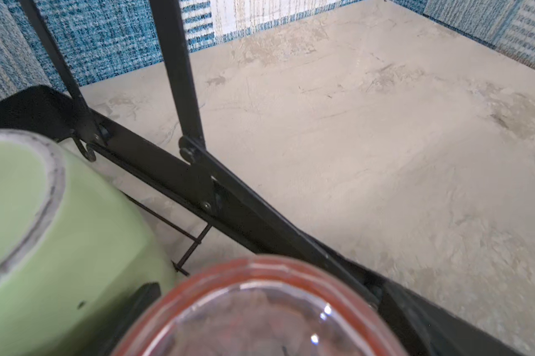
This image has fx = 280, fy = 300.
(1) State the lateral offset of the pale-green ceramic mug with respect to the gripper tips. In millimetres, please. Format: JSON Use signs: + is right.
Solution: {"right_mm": -59}
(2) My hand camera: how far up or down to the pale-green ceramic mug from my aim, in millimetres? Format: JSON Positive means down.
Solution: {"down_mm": -38}
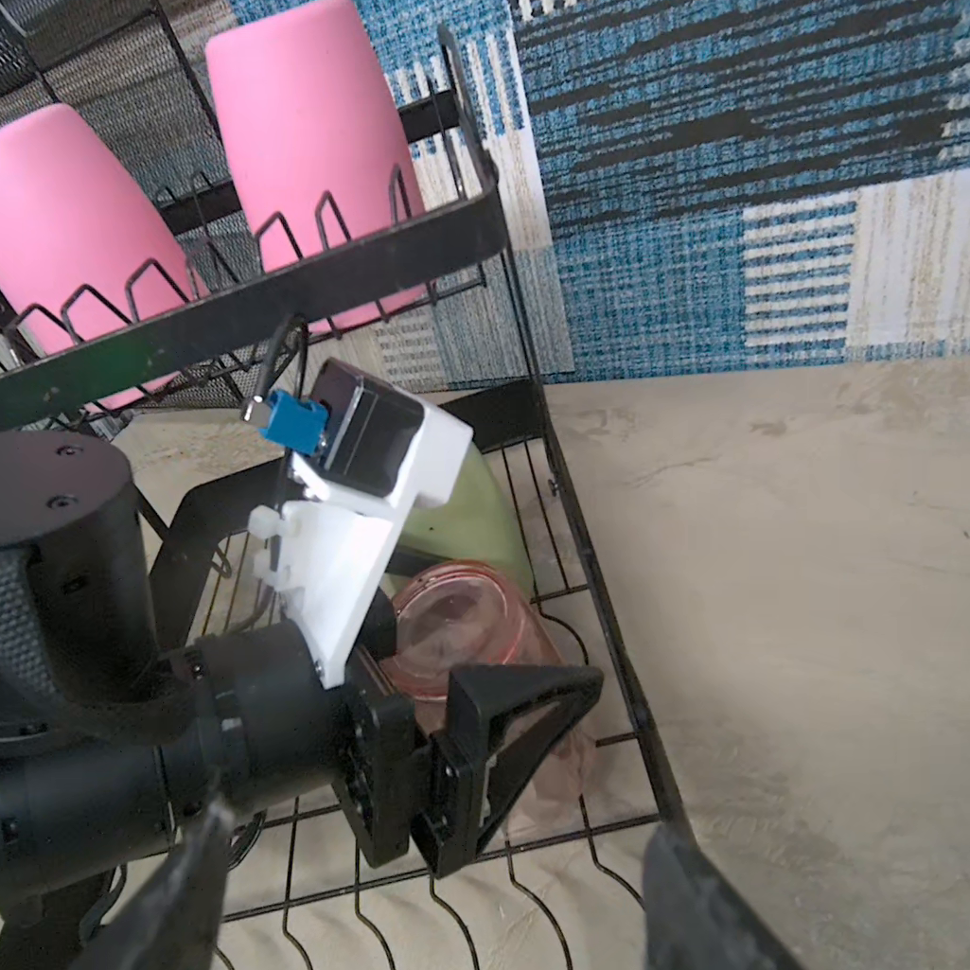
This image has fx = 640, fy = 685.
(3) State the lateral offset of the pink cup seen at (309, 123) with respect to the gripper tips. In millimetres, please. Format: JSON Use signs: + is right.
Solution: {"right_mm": -49}
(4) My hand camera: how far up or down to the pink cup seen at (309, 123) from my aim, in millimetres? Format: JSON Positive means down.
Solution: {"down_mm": -101}
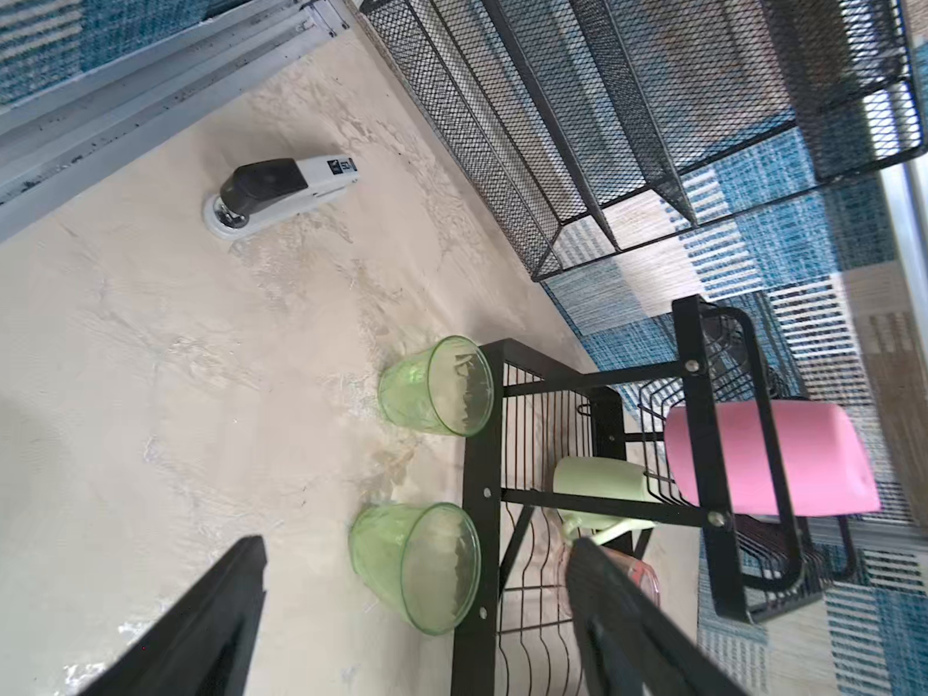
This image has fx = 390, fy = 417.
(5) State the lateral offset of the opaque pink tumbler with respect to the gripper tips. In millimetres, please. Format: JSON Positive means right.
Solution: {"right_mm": 268}
